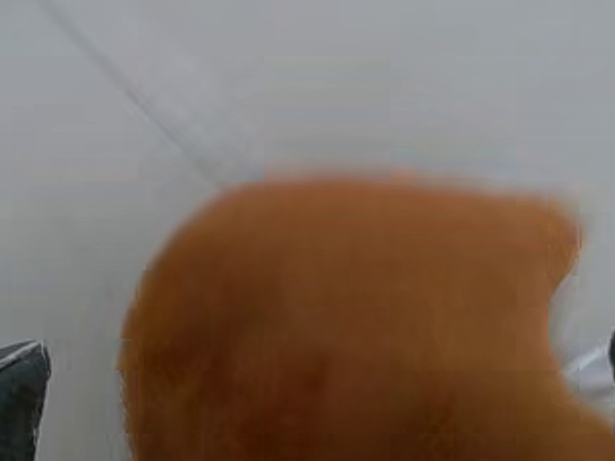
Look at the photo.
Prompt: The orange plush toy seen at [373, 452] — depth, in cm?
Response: 8.7

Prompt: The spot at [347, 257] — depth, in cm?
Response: 10.6

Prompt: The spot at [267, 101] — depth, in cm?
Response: 17.8

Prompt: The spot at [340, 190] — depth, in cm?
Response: 12.8

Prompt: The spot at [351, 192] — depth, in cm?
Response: 12.6

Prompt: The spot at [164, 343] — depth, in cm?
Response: 8.9

